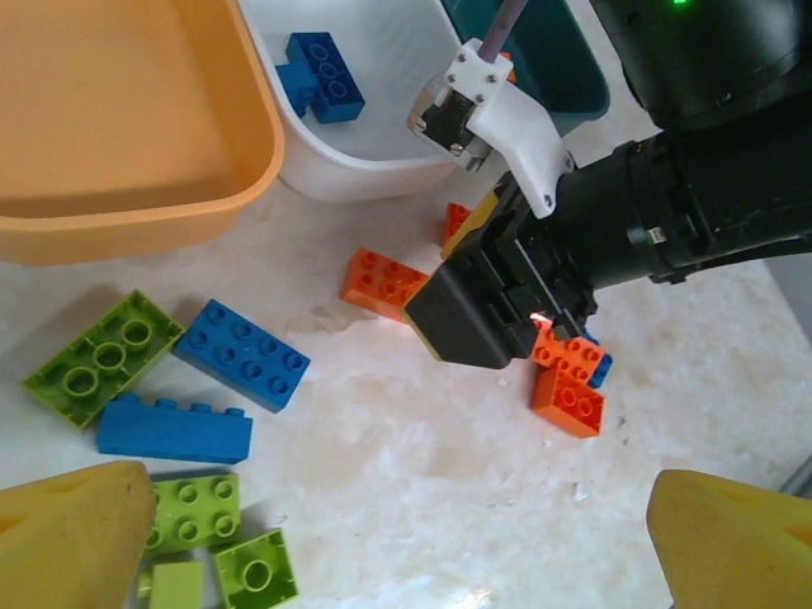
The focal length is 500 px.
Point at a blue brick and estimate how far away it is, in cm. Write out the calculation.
Location: (339, 102)
Endpoints: (302, 33), (346, 120)
Apparent size = sqrt((346 - 302)**2 + (120 - 33)**2) = 97 px
Actual size ~ 6.9 cm
Depth = focal length * actual size / apparent size = 500 * 6.9 / 97 = 35.6 cm
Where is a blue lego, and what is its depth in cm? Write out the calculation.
Location: (223, 345)
Endpoints: (192, 325), (293, 388)
Apparent size = sqrt((293 - 192)**2 + (388 - 325)**2) = 119 px
Actual size ~ 6.1 cm
Depth = focal length * actual size / apparent size = 500 * 6.1 / 119 = 25.6 cm
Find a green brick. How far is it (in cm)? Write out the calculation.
Location: (105, 360)
Endpoints: (83, 334), (129, 386)
Apparent size = sqrt((129 - 83)**2 + (386 - 334)**2) = 69 px
Actual size ~ 3.4 cm
Depth = focal length * actual size / apparent size = 500 * 3.4 / 69 = 24.6 cm
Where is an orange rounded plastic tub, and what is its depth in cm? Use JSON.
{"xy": [142, 127], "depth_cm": 29.8}
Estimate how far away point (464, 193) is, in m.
0.41
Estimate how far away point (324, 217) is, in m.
0.34
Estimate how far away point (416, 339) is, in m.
0.34
